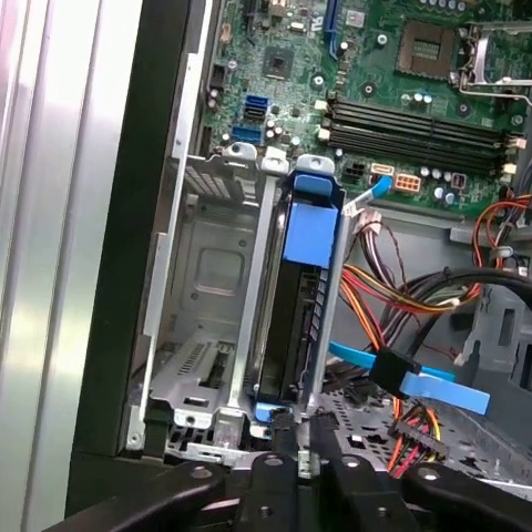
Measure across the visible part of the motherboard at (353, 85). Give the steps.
Real size ≈ 24.4 cm
Edge pixels: (213, 62), (525, 115)
Apparent size = √((525 − 213)² + (115 − 62)²) = 316 px
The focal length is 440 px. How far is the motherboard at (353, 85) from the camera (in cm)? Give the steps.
Depth = focal length × real size ÷ apparent size = 440 × 24.4 ÷ 316 = 34.0 cm
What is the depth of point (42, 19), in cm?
34.1
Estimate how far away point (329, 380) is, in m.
0.29
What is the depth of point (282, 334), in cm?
20.3
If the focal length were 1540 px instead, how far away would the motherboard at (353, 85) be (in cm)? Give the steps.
Depth = focal length × real size ÷ apparent size = 1540 × 24.4 ÷ 316 = 118.9 cm
